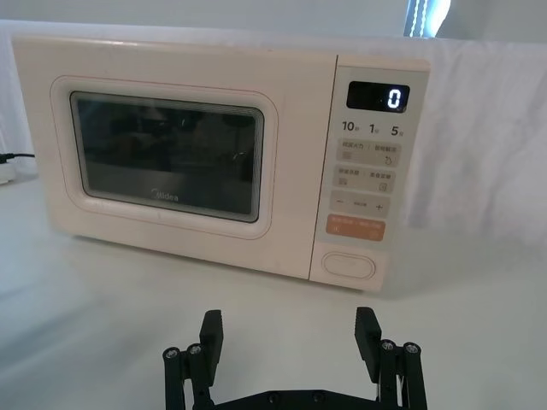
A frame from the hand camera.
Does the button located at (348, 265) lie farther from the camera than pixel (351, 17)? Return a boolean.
false
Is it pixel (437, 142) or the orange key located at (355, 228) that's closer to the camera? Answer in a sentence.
The orange key located at (355, 228) is in front.
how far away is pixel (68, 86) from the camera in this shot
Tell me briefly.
Roughly 14.0 inches.
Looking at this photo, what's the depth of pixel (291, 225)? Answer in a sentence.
Its depth is about 14.2 inches.
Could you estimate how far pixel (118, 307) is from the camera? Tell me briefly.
Roughly 13.3 inches.
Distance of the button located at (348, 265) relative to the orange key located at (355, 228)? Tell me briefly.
Approximately 1.8 inches.
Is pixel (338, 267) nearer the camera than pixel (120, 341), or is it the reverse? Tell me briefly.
Pixel (120, 341), it seems.
